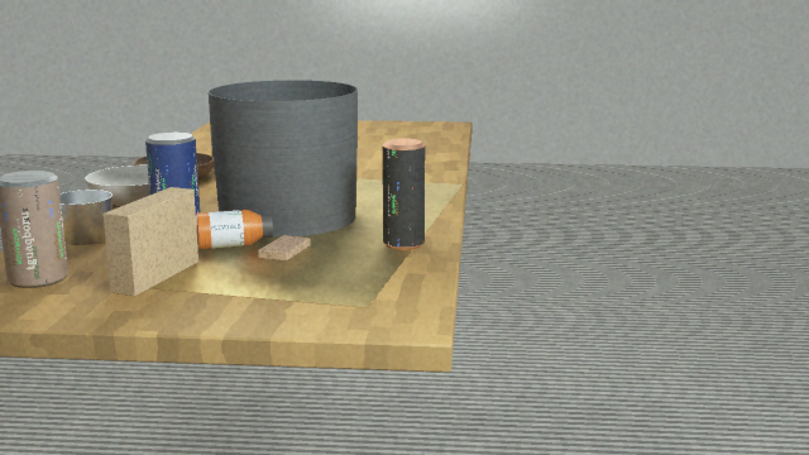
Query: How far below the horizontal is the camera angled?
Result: about 16°
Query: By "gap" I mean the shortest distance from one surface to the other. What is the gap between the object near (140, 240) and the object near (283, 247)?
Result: about 72 millimeters
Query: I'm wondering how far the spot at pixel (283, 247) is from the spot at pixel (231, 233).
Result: about 69 millimeters
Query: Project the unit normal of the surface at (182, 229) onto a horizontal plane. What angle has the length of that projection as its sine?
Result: about 90°
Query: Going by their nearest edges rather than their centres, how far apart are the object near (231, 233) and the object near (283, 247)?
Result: about 8 millimeters
